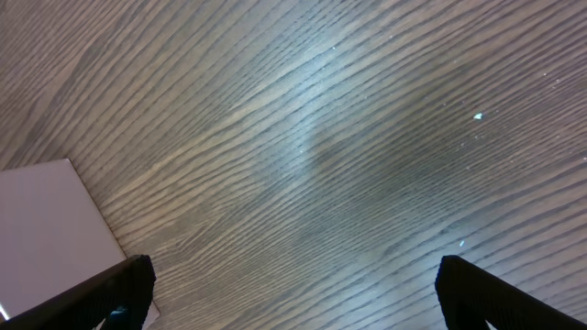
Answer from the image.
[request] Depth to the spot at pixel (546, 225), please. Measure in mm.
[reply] 214
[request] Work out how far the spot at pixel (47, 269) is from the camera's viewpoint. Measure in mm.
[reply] 234
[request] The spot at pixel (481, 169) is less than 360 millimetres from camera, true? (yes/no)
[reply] yes
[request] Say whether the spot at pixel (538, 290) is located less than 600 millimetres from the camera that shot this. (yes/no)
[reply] yes
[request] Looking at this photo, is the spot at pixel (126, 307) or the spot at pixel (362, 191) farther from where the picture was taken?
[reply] spot at pixel (362, 191)
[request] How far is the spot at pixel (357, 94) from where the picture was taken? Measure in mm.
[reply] 224
